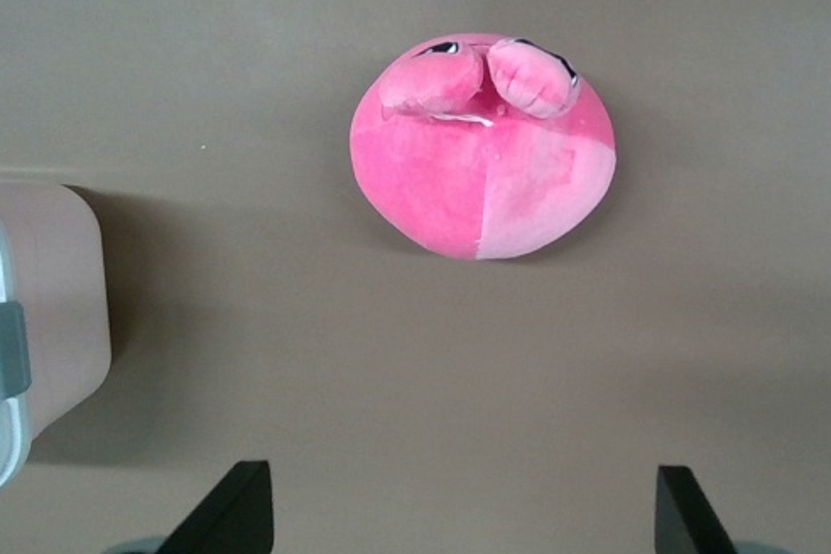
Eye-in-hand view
The gap between the jaw tips and the lid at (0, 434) is about 440 mm.
The toy at (482, 144) sits 268 mm from the gripper's fingertips.
